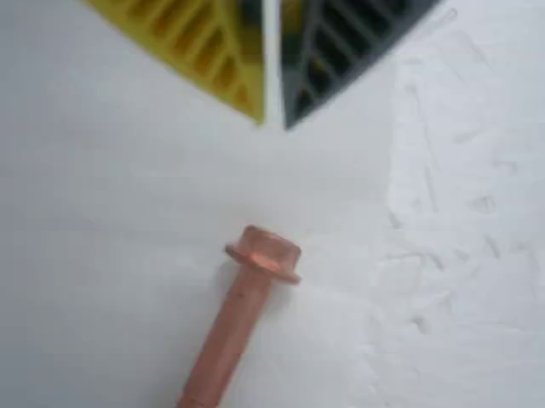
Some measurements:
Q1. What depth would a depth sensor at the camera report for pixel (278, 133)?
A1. 23.0 cm or so.

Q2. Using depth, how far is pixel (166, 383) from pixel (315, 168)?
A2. The distance is about 15.5 cm.

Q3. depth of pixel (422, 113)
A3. Roughly 21.9 cm from the viewpoint.

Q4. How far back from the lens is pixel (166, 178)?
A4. Close to 23.8 cm.

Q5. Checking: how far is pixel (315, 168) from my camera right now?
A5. Depth: 22.6 cm.

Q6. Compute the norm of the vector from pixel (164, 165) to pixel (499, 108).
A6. The distance is about 19.6 cm.

